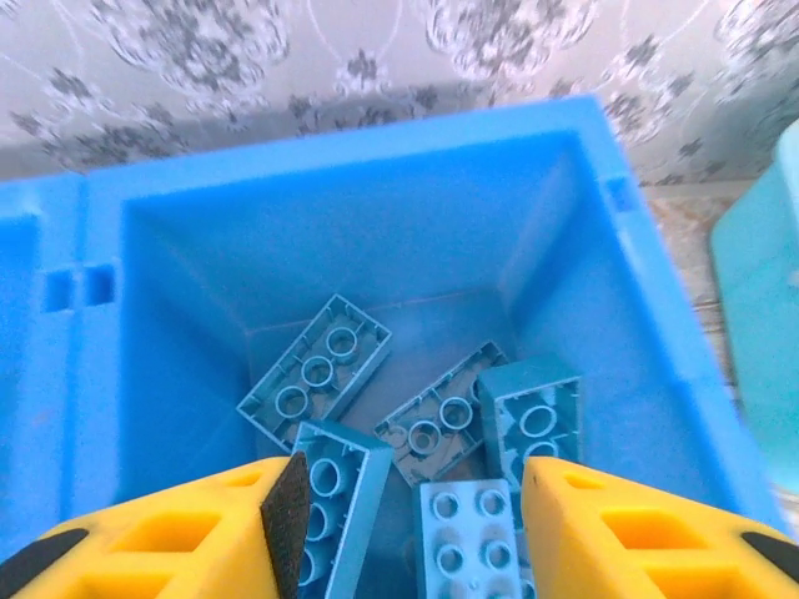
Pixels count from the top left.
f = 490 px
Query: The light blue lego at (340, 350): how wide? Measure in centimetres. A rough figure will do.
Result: 3 cm.
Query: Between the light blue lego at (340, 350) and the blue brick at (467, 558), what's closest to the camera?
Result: The blue brick.
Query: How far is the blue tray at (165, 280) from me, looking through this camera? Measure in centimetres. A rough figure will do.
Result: 15 cm.
